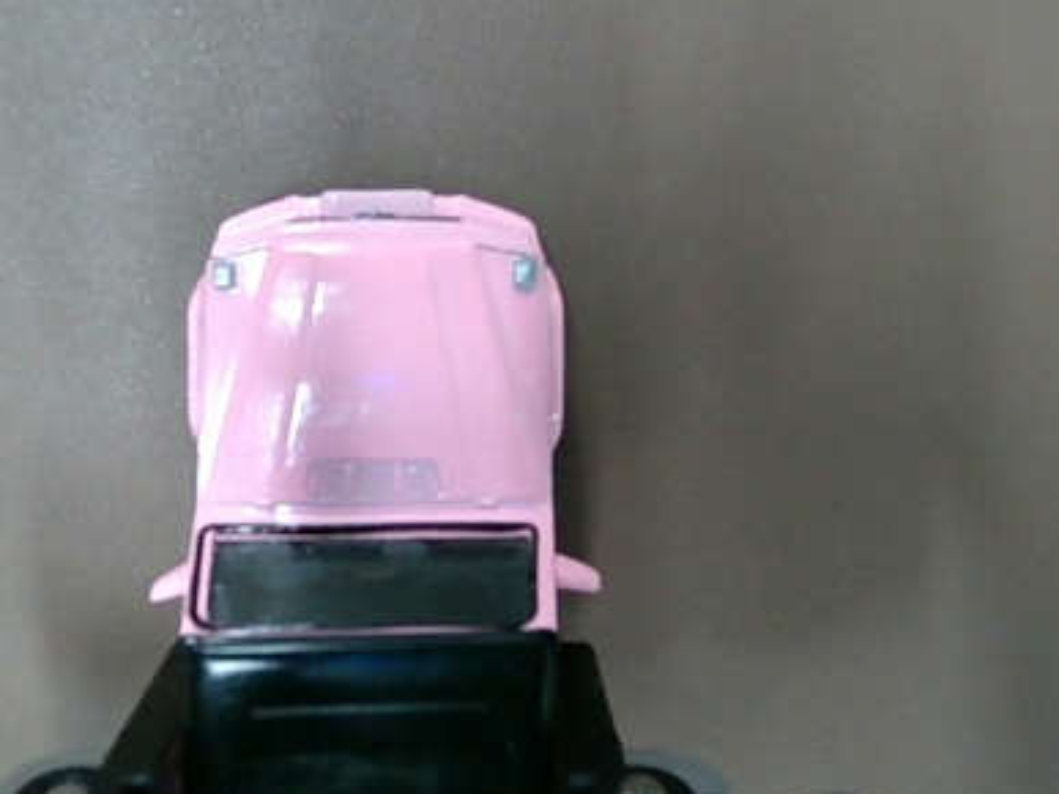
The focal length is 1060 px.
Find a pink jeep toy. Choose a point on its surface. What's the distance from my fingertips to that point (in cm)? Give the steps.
Where the fingertips would meet: at (379, 695), depth ≈ 16.4 cm
Pink jeep toy: at (373, 329), depth ≈ 13.2 cm
Forward = object depth − fingertip depth = 13.2 − 16.4 = -3.2 cm
Right of the fingertips ≈ 0.1 cm
Down from the fingertips ≈ -5.8 cm
Total distance = √(forward² + right² + down²) = √((-3.2)² + 0.1² + (-5.8)²) = 6.6 cm
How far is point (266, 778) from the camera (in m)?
0.118
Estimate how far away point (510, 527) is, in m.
0.128
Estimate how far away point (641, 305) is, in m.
0.167
